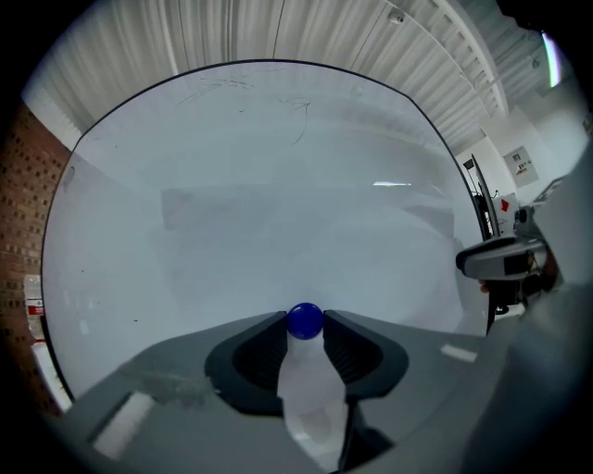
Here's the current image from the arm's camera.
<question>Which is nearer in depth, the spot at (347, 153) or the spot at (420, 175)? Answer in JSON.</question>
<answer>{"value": "spot at (347, 153)"}</answer>
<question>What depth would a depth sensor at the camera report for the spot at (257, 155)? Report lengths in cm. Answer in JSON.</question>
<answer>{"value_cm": 12.0}</answer>
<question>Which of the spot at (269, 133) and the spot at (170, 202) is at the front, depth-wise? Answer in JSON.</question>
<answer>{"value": "spot at (170, 202)"}</answer>
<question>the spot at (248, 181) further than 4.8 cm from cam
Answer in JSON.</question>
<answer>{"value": true}</answer>
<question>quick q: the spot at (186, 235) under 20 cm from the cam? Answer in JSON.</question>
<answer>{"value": true}</answer>
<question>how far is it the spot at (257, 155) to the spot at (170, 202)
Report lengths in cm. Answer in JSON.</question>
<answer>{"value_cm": 9.1}</answer>
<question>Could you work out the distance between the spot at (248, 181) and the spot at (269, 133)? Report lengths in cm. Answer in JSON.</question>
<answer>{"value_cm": 6.6}</answer>
